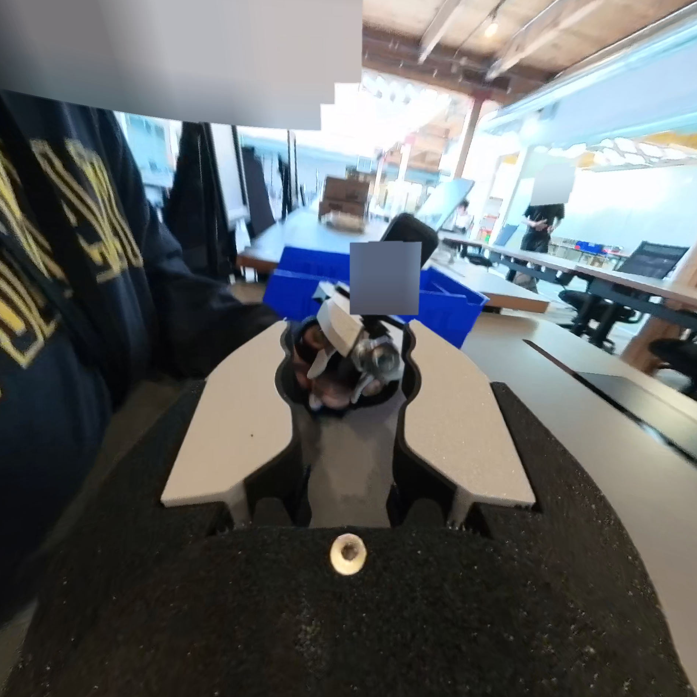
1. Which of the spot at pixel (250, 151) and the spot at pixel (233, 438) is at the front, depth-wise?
the spot at pixel (233, 438)
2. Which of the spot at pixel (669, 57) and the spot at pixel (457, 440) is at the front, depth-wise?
the spot at pixel (457, 440)
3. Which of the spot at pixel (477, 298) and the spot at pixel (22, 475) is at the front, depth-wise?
the spot at pixel (22, 475)
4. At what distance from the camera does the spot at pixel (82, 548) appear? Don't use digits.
fifty-three millimetres
